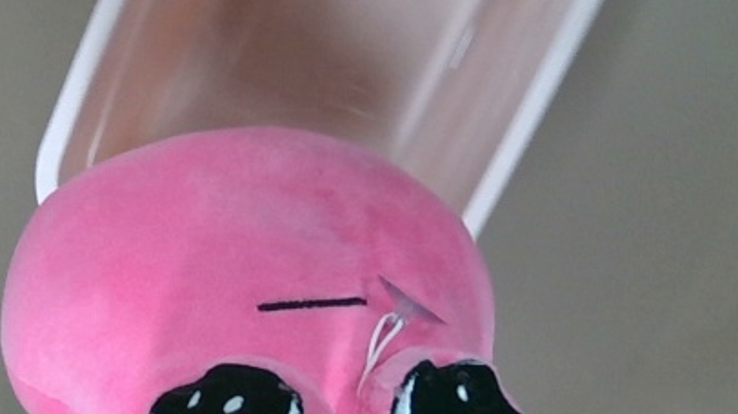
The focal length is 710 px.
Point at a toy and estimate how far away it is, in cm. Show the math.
Location: (257, 305)
Edge pixels: (2, 321), (490, 353)
Span in pixels = √((490 - 2)² + (353 - 321)²) = 489 px
True span ≈ 15.1 cm
Distance = focal length · true span / span in pixels = 710 · 15.1 / 489 = 21.9 cm
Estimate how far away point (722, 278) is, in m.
0.537
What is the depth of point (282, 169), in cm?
23.3
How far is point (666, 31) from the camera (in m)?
0.502
